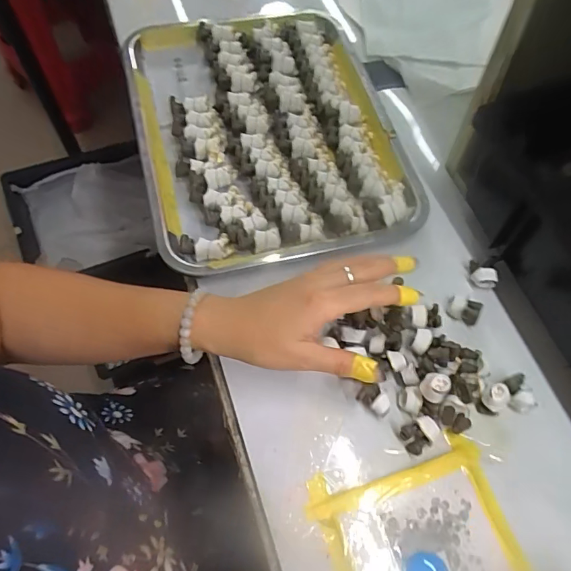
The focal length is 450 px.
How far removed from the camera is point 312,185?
1.498 feet

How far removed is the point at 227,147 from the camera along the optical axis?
500 millimetres

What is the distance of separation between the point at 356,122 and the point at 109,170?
0.842 m

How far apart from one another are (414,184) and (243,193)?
17.1cm

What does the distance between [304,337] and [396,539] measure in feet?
0.543

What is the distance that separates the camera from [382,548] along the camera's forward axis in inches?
11.98

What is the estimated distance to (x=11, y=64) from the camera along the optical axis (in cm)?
186.4

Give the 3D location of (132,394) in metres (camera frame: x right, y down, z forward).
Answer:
(-0.185, 0.136, 0.549)

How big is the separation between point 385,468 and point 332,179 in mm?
285

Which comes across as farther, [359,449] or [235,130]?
[235,130]

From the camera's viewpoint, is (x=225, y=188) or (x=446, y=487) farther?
(x=225, y=188)

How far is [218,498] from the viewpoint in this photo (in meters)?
0.474

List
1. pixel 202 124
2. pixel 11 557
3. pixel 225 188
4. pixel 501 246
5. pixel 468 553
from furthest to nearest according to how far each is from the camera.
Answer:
pixel 202 124 → pixel 225 188 → pixel 501 246 → pixel 468 553 → pixel 11 557

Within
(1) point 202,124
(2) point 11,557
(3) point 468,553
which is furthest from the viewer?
(1) point 202,124

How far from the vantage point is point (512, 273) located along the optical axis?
41.9cm

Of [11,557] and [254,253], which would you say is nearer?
[11,557]

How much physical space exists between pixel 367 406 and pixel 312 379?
0.165ft

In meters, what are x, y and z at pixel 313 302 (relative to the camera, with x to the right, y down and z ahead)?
(0.020, 0.013, 0.308)

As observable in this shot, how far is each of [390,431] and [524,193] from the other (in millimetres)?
266

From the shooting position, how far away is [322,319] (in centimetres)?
30.7

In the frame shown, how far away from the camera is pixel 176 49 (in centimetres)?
59.4

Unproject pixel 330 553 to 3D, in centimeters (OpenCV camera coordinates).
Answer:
(3.3, 19.6, 30.6)

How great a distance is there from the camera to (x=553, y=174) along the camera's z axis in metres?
0.446
